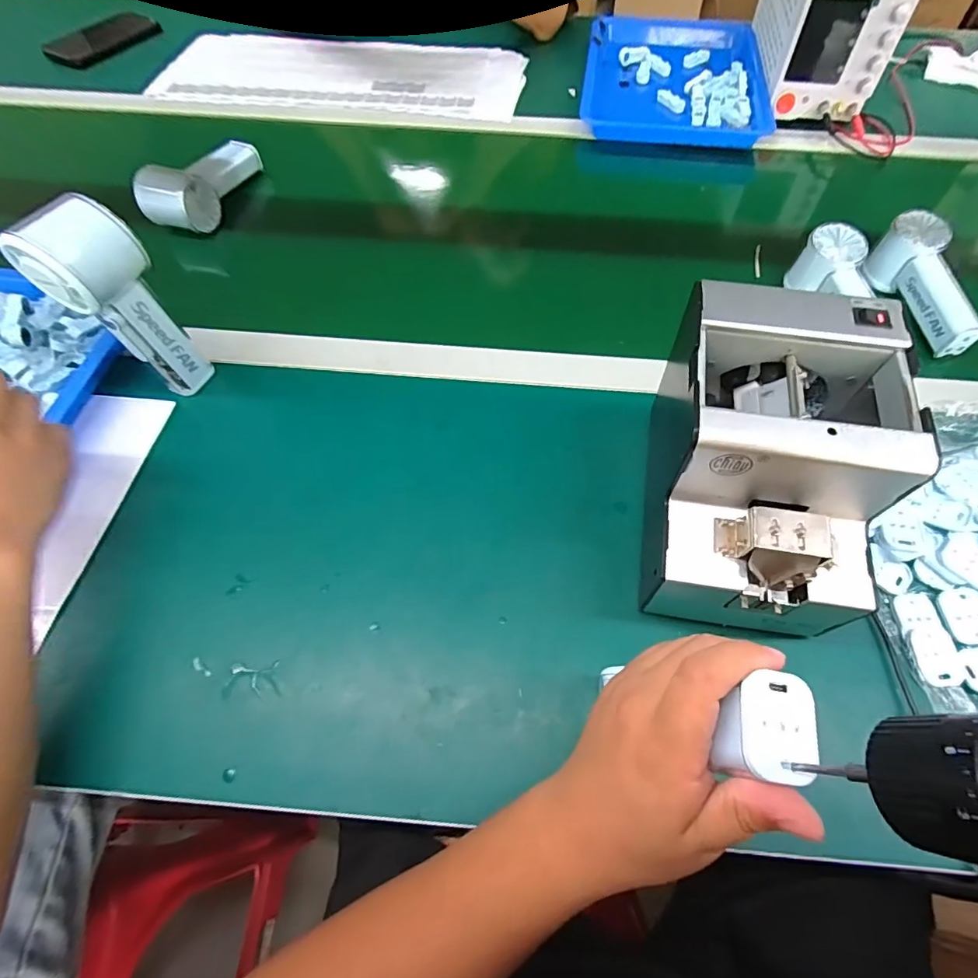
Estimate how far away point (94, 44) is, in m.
0.781
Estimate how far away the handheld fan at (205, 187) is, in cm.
56.8
